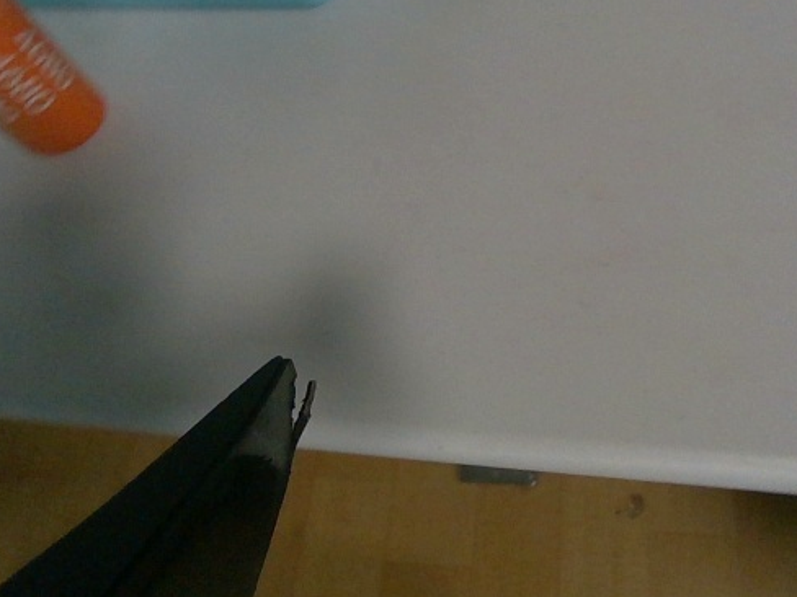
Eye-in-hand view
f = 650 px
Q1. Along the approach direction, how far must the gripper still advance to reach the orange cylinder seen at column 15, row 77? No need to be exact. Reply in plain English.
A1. Approx. 20 cm.

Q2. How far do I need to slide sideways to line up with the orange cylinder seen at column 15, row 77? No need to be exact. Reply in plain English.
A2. 21 cm left, more or less.

